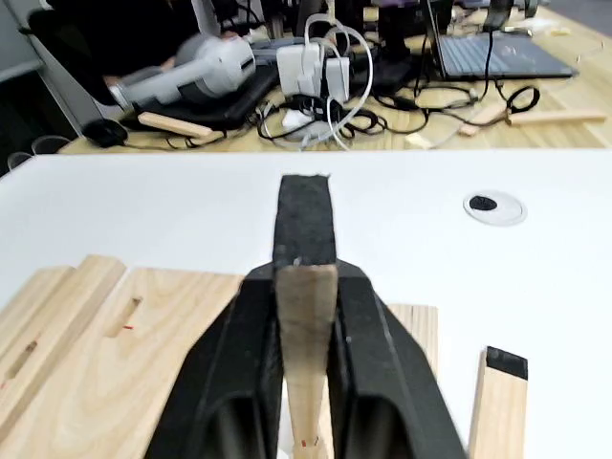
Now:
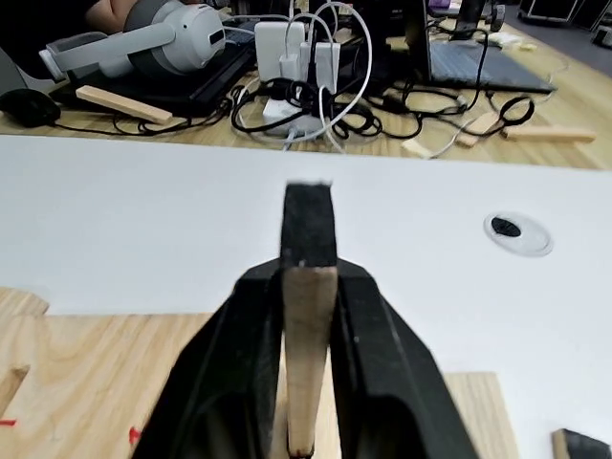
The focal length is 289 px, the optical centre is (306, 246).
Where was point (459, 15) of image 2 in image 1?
[490, 6]
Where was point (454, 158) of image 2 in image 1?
[453, 147]
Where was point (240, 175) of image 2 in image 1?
[261, 174]
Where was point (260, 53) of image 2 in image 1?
[281, 73]
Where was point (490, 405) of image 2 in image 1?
[422, 327]
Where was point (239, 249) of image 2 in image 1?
[255, 229]
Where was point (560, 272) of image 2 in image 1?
[528, 238]
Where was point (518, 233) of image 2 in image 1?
[494, 207]
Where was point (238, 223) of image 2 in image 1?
[256, 210]
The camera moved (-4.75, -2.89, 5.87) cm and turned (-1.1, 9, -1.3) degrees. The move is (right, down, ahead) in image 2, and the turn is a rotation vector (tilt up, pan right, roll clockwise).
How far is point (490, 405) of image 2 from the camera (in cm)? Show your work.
Match in image 1: (422, 327)
Lens distortion: small
Corrected for the turn = (422, 327) rotated by (1.1, -9, 1.3) degrees = (370, 319)
Shift in x = 370 - 490 = -120 px
Pixels from centre = 370 - 306 = 64 px
Depth = (focal length * move right - pixels from centre * move ahead) / shift = (289 * (-4.75) - 64 * 5.87) / (-120) = (-1372.75 - 375.68) / (-120) = -1748.43 / (-120) = 14.6 cm
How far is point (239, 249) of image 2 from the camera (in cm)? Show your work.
Match in image 1: (255, 229)
Lens distortion: small
Corrected for the turn = (255, 229) rotated by (1.1, -9, 1.3) degrees = (207, 221)
Shift in x = 207 - 239 = -32 px
Pixels from centre = 207 - 306 = -99 px
Depth = (focal length * move right - pixels from centre * move ahead) / shift = (289 * (-4.75) - (-99) * 5.87) / (-32) = (-1372.75 - (-581.13)) / (-32) = -791.62 / (-32) = 24.7 cm
